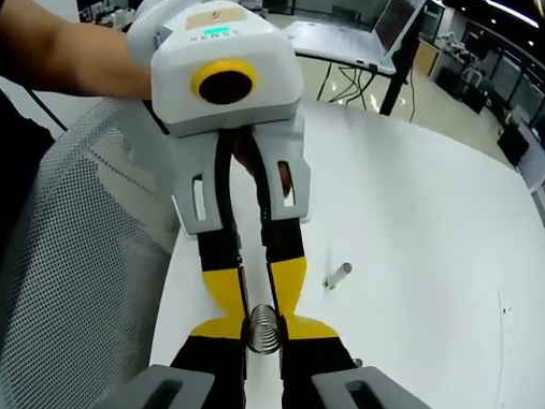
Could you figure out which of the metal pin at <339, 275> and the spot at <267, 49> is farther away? The metal pin at <339, 275>
